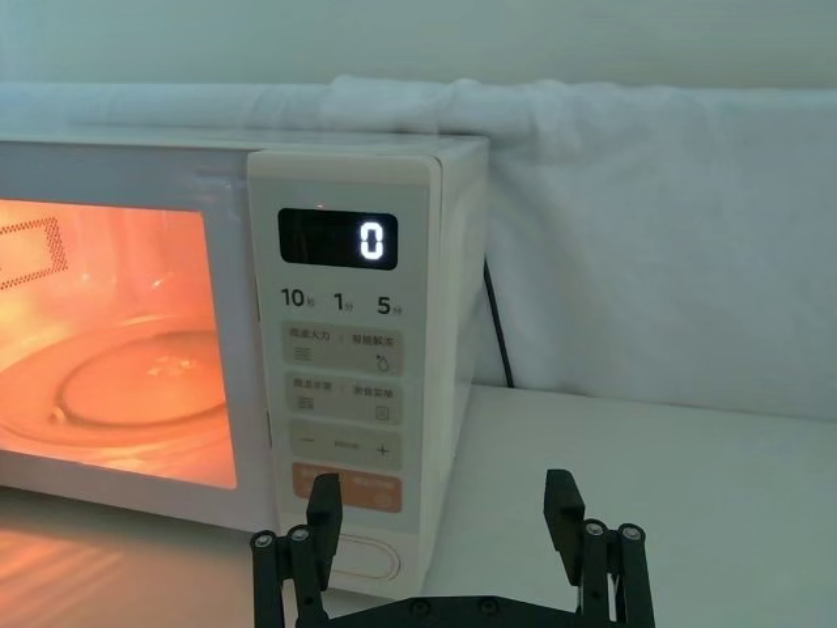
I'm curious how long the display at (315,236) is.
5.1 centimeters
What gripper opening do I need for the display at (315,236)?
2.3 centimeters
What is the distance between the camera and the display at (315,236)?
21.8 centimeters
